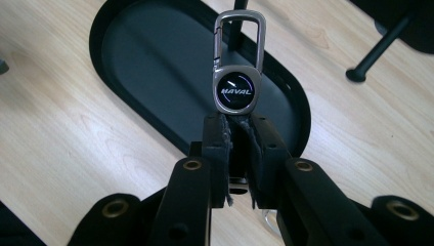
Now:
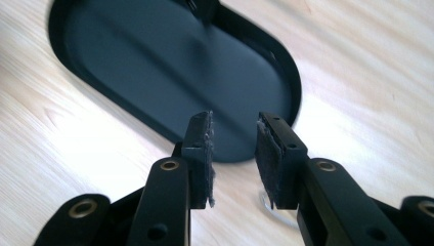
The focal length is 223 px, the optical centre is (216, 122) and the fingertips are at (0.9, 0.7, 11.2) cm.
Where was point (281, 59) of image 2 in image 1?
[295, 91]
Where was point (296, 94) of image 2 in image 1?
[305, 125]
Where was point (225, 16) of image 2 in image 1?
[248, 47]
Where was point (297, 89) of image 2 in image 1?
[307, 120]
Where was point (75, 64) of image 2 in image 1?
[110, 76]
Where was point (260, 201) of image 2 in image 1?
[263, 216]
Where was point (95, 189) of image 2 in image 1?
[121, 190]
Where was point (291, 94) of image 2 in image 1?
[300, 124]
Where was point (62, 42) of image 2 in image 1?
[100, 55]
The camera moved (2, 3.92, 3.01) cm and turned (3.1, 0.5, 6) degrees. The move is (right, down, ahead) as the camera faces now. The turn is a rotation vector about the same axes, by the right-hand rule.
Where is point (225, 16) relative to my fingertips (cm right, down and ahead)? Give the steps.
Match in image 1: (248, 47)
Lens distortion: small
Without the rotation = (248, 47) rotated by (-3.1, -0.5, -6) degrees = (238, 57)
Shift in y = 57 - 16 = 41 px
Pixels from centre = 57 - 122 = -65 px
Depth = (focal length * move down - pixels from centre * move ahead) / shift = (223 * 3.92 - (-65) * 3.01) / 41 = (874.16 - (-195.65)) / 41 = 1069.81 / 41 = 26.1 cm
Right of the camera = (x - centre x) * depth / focal length = (225 - 216) * 26.1 / 223 = 1.1 cm
Down from the camera = (y - centre y) * depth / focal length = (16 - 122) * 26.1 / 223 = -12.4 cm
From the fingertips = (right, down, depth) - fingertips = (1.1, -12.4, 26.1) - (0.9, 0.7, 11.2) = (0.2, -13.1, 14.9) cm
Would the fingertips close on that exact spot? no
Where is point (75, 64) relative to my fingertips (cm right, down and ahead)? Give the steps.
Match in image 1: (110, 76)
Lens distortion: small
Without the rotation = (110, 76) rotated by (-3.1, -0.5, -6) degrees = (105, 100)
Shift in y = 100 - 64 = 36 px
Pixels from centre = 100 - 122 = -22 px
Depth = (focal length * move down - pixels from centre * move ahead) / shift = (223 * 3.92 - (-22) * 3.01) / 36 = (874.16 - (-66.22)) / 36 = 940.38 / 36 = 26.1 cm
Right of the camera ~ -16.7 cm
Down from the camera ~ -6.9 cm
From the fingertips = (right, down, depth) - fingertips = (-16.7, -6.9, 26.1) - (0.9, 0.7, 11.2) = (-17.6, -7.6, 14.9) cm
Would the fingertips close on that exact spot? no
